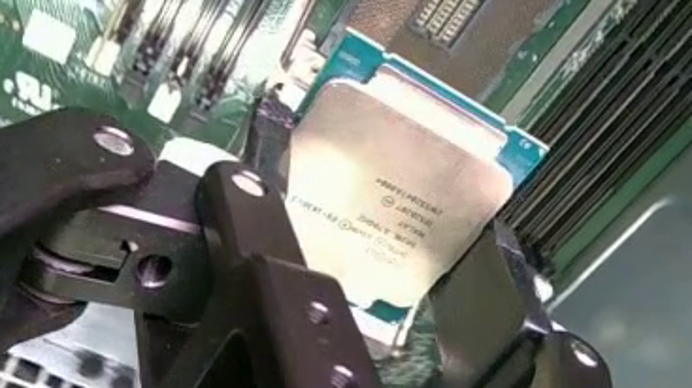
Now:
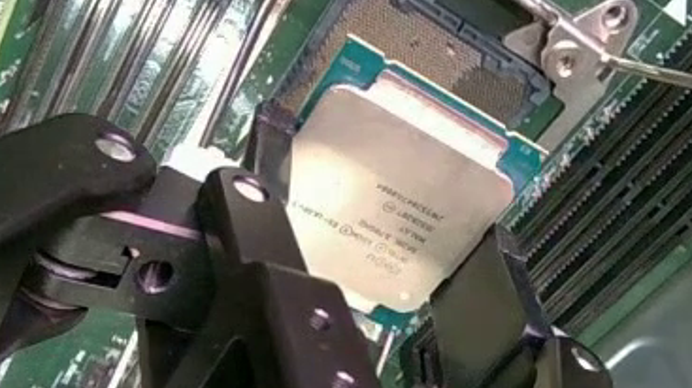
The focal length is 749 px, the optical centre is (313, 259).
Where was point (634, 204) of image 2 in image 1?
[656, 76]
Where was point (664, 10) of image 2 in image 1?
out of view
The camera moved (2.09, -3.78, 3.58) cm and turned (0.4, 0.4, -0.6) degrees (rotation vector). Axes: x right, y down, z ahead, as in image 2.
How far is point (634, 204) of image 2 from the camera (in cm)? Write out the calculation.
In image 1: (656, 76)
Lens distortion: small
Corrected for the turn = (656, 76) rotated by (-0.4, -0.4, 0.6) degrees = (651, 86)
Disparity in y = 86 - 204 = -118 px
Pixels from centre = 86 - 259 = -173 px
Depth = (focal length * move down - pixels from centre * move ahead) / disparity = (749 * (-3.78) - (-173) * 3.58) / (-118) = (-2831.22 - (-619.34)) / (-118) = -2211.88 / (-118) = 18.7 cm
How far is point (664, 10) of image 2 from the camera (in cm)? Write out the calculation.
In image 1: out of view, so can't triangulate
Depth: about 15.8 cm
